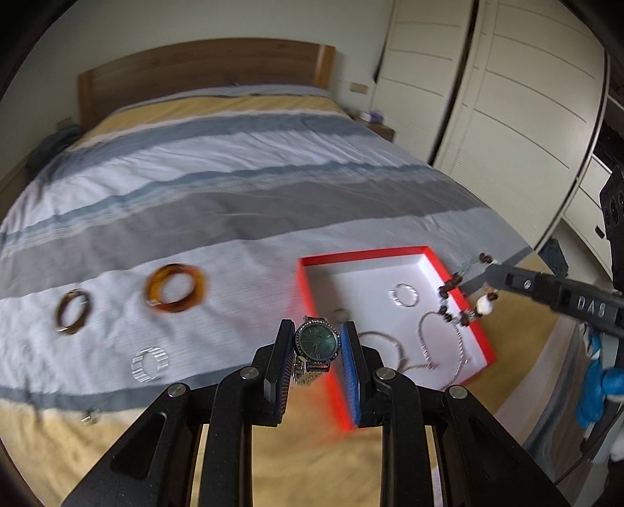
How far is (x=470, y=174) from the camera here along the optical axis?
3.898 feet

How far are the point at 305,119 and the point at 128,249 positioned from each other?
0.967 meters

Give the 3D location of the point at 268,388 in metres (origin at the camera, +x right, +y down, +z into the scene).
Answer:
(-0.017, 0.042, 0.074)

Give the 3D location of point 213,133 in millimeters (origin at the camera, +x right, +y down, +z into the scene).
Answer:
(-363, -459, 693)

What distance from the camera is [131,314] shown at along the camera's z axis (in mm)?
225

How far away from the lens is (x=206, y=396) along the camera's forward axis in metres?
0.070

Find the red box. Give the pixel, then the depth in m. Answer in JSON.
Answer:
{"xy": [482, 339], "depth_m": 0.246}

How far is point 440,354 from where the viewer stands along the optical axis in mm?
263

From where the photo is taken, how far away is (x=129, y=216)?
345mm

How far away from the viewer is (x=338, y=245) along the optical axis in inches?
14.35

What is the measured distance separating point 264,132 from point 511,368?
93.3cm

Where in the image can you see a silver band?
[150, 364]

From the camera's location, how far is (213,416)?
0.055 meters

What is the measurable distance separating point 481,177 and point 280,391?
1.550 metres

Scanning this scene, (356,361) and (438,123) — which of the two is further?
(438,123)

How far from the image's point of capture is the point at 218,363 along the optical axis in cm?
21.4

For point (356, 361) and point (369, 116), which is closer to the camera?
point (356, 361)

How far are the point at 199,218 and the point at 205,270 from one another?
0.381 ft
